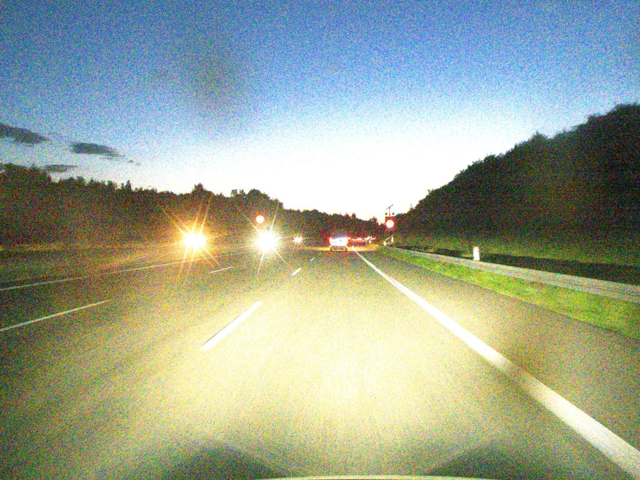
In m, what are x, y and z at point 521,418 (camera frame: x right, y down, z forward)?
(1.74, 1.47, 5.52)

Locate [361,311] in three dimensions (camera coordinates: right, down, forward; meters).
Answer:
(0.86, 1.43, 13.47)

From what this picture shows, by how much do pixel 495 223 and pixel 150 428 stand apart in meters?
46.6

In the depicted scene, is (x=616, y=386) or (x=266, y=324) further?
(x=266, y=324)

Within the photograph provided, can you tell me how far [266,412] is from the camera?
5.63 m

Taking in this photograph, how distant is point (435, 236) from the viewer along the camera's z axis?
69.2m

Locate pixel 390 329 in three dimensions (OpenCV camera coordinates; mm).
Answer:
(1201, 1451, 10941)

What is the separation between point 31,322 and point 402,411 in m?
8.09

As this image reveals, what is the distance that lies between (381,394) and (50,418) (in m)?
2.97

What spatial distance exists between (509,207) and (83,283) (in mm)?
38244

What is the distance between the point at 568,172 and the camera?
4728 centimetres

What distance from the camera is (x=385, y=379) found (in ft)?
22.8

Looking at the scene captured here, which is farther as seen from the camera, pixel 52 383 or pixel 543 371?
pixel 543 371

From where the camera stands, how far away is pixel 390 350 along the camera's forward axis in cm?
872

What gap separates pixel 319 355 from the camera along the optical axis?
849 cm

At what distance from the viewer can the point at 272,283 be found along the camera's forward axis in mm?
21365

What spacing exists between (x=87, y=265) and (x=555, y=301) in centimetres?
1929

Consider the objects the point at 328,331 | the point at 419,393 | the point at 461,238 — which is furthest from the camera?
the point at 461,238

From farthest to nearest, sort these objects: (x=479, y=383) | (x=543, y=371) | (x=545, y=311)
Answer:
(x=545, y=311), (x=543, y=371), (x=479, y=383)

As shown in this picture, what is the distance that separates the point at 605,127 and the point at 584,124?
1047 cm

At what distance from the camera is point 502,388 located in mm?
6637

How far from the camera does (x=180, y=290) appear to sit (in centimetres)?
1832

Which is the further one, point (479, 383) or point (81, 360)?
point (81, 360)
